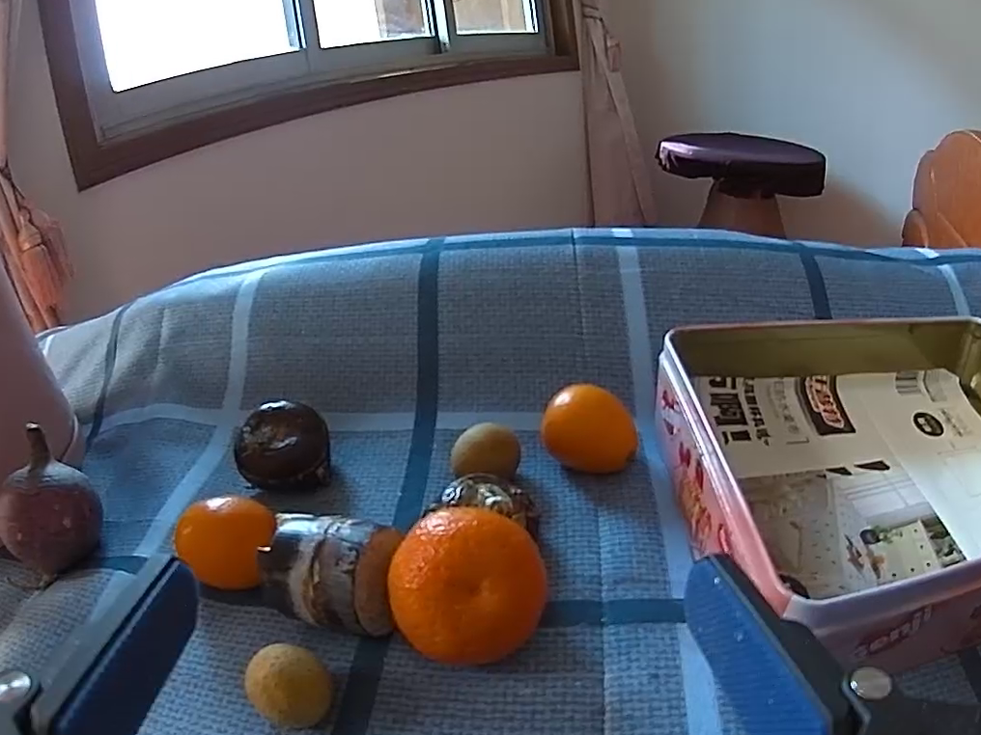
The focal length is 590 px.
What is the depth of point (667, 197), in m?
2.318
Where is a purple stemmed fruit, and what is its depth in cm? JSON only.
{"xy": [47, 520], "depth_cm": 20.2}
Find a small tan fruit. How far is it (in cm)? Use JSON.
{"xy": [289, 684], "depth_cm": 14.9}
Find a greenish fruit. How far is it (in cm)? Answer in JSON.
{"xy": [485, 450], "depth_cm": 23.3}
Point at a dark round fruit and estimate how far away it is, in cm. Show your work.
Location: (282, 443)
Opposite edges: (280, 400), (283, 494)
Size in the image = √((283 - 280)² + (494 - 400)²) = 94 px
True size ≈ 4.2 cm
Distance = focal length · true size / size in the image = 590 · 4.2 / 94 = 26.4 cm
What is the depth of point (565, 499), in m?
0.230
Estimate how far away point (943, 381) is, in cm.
23.8
